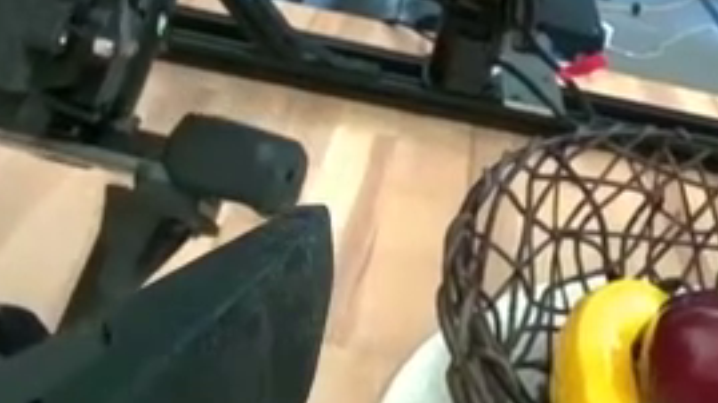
Query: Along the viewing direction, how far away is the surface at 468,9?
Result: Estimated at 64.9 centimetres.
Query: Along the viewing direction, how far away is the surface at 503,62?
Result: Estimated at 69.5 centimetres.
Query: Along the viewing direction, how far away is the surface at 465,345?
Result: Estimated at 30.1 centimetres.
Query: Along the viewing direction, how far away is the surface at 46,244?
Result: Estimated at 48.3 centimetres.
Query: Along the viewing direction, how far away is the surface at 447,286?
Result: Estimated at 33.0 centimetres.
Query: Along the viewing direction, how far away is the surface at 591,262?
Result: Estimated at 53.6 centimetres.
Query: The surface at 468,9 from the surface at 46,244, distance?
Result: My estimate is 33.1 centimetres.
